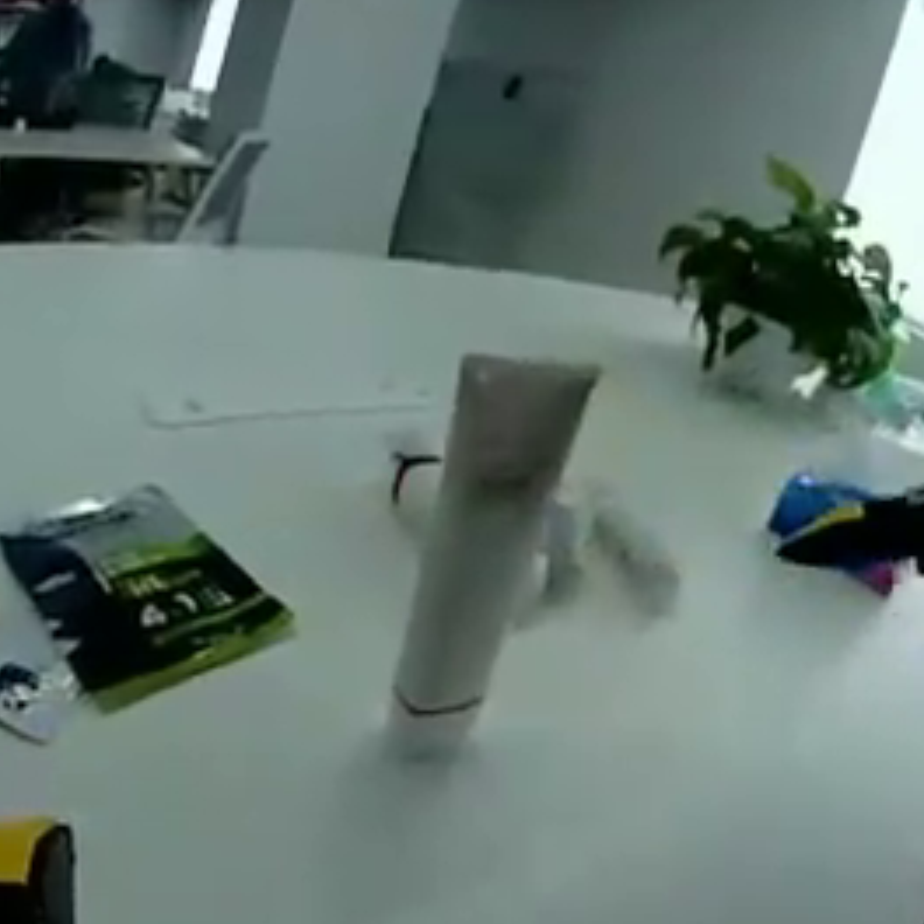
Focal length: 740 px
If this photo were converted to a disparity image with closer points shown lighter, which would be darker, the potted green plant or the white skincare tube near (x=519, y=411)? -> the potted green plant
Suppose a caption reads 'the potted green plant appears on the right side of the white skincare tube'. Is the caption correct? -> yes
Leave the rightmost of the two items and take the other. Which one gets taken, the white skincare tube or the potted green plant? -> the white skincare tube
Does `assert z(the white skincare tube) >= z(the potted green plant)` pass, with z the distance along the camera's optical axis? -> no
